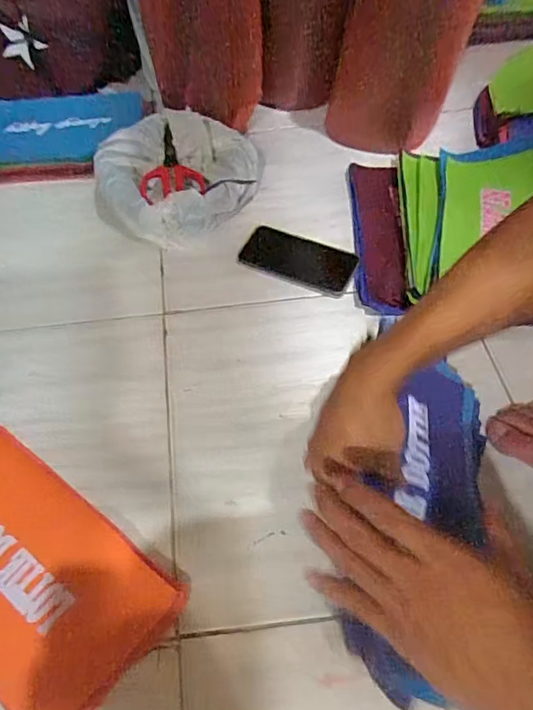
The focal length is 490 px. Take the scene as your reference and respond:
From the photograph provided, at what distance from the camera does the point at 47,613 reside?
41.9 centimetres

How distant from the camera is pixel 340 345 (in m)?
0.629

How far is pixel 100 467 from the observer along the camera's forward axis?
1.716 feet

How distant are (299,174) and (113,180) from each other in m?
0.307

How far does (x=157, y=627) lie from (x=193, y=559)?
2.70 inches

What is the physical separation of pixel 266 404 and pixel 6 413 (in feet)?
1.018

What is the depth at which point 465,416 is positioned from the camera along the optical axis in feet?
1.804

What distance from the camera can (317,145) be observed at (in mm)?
890

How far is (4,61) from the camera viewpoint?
0.961 meters

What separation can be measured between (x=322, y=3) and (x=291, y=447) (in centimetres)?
64.0

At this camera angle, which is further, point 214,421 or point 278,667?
point 214,421

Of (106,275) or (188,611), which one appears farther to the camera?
(106,275)

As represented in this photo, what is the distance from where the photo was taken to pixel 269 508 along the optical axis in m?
0.500

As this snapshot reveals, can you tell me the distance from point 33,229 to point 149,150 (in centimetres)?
21.5

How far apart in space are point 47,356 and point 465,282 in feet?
1.608

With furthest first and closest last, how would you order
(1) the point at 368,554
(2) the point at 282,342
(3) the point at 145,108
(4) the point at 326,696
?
(3) the point at 145,108 → (2) the point at 282,342 → (4) the point at 326,696 → (1) the point at 368,554

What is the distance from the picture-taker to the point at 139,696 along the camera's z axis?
1.296ft

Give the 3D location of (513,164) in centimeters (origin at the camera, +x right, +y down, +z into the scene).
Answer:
(37.5, -28.7, 81.2)

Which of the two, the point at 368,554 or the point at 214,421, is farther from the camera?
the point at 214,421

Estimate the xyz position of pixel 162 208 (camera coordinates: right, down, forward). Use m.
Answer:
(-0.148, -0.202, 0.703)

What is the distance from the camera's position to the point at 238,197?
781 millimetres

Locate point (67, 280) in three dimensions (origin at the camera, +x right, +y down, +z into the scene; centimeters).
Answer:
(-28.0, -10.1, 68.5)

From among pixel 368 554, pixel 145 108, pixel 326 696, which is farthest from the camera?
pixel 145 108
